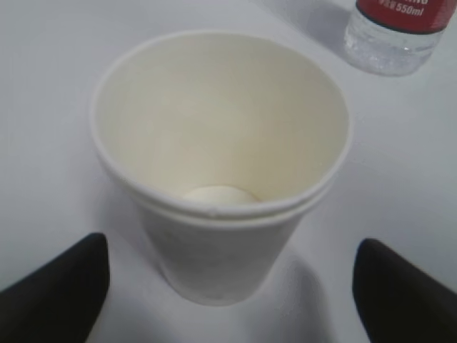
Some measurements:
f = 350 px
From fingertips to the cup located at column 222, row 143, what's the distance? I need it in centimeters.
About 5.1cm straight-line.

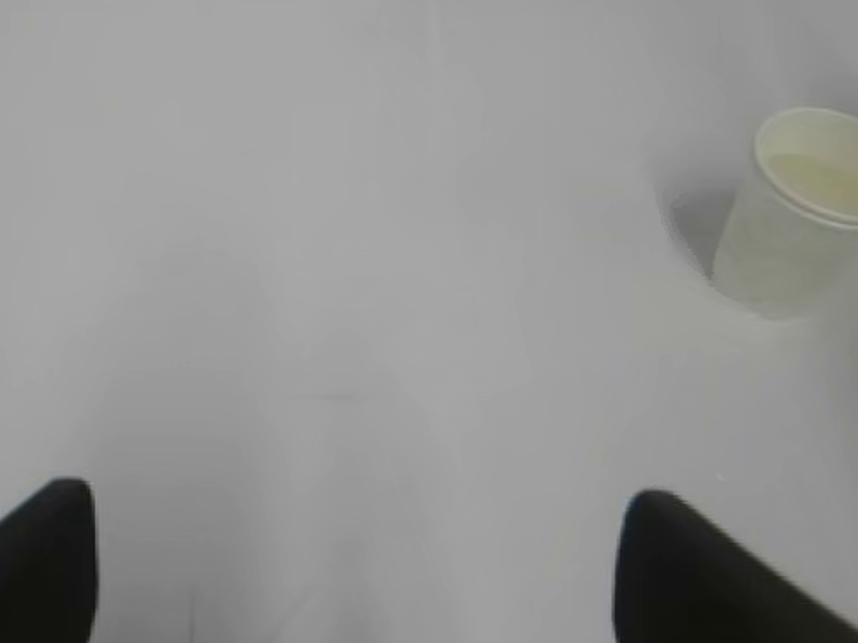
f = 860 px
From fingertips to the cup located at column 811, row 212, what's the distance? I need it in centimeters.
About 33.0cm straight-line.

